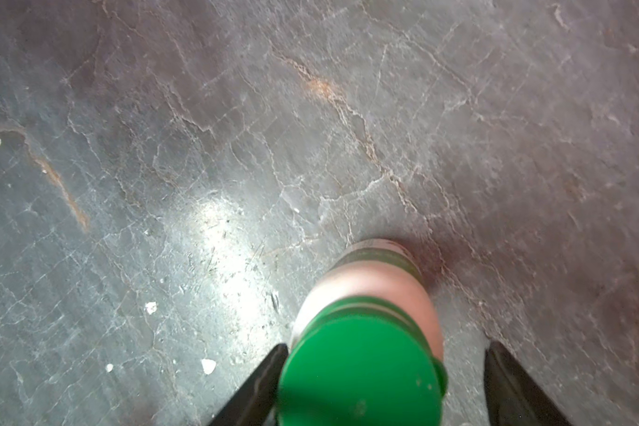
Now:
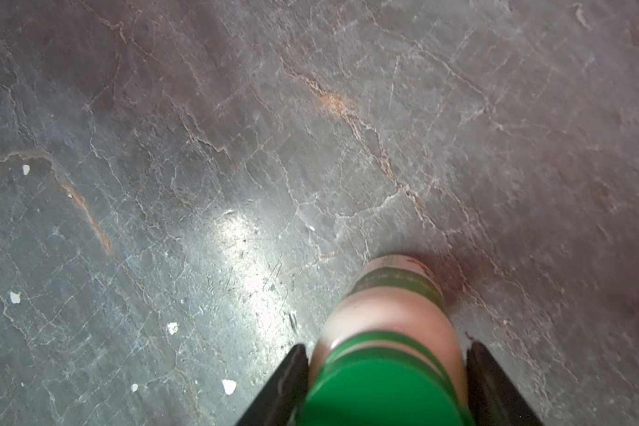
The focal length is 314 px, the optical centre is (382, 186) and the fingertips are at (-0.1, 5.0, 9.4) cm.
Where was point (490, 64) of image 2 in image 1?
[473, 57]
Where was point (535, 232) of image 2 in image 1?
[511, 218]
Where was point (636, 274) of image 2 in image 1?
[601, 259]
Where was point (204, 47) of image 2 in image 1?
[191, 25]
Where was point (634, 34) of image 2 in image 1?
[607, 35]
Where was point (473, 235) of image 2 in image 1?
[453, 220]
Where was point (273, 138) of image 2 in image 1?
[259, 120]
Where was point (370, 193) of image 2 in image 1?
[355, 177]
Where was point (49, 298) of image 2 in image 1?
[19, 276]
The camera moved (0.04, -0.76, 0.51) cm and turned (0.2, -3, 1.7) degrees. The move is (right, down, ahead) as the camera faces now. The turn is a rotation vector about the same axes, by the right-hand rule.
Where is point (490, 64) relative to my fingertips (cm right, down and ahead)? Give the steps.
Match in image 1: (473, 57)
Lens distortion: small, but non-square pixels can throw off triangulation
Depth: about 17.4 cm
Right of the camera: about 6.0 cm
Down from the camera: about -6.4 cm
Offset = (right, down, depth) - fingertips = (6.0, -6.4, 17.4) - (-0.1, 5.0, 9.4) = (6.1, -11.4, 8.0) cm
Between the fingers? no
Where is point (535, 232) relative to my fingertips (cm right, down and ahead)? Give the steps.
Match in image 1: (511, 218)
Lens distortion: small
Without the rotation = (511, 218) rotated by (-0.2, 3, -1.7) degrees = (532, 216)
Disparity in y = 216 - 232 = -16 px
Pixels from centre = 216 - 186 = 30 px
Depth = (focal length * move down - pixels from centre * move ahead) / disparity = (314 * (-0.76) - 30 * 0.51) / (-16) = (-238.64 - 15.3) / (-16) = -253.94 / (-16) = 15.9 cm
Right of the camera = (x - centre x) * depth / focal length = (535 - 382) * 15.9 / 314 = 7.7 cm
Down from the camera = (y - centre y) * depth / focal length = (232 - 186) * 15.9 / 314 = 2.3 cm
Offset = (right, down, depth) - fingertips = (7.7, 2.3, 15.9) - (-0.1, 5.0, 9.4) = (7.8, -2.7, 6.5) cm
Between the fingers? no
